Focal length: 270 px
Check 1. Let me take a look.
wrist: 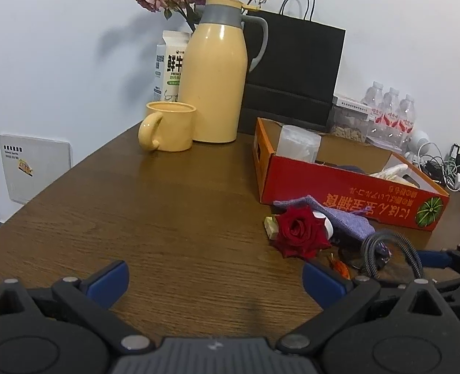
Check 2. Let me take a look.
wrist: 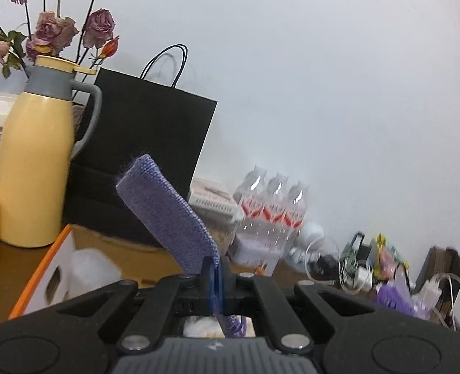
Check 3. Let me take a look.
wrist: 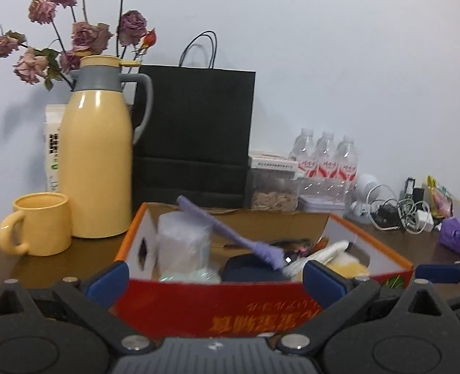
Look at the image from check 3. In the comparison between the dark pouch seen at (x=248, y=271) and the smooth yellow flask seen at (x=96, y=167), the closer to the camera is the dark pouch.
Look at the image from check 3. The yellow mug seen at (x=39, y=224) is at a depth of 31.7 cm.
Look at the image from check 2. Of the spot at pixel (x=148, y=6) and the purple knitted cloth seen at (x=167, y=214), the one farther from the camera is the spot at pixel (x=148, y=6).
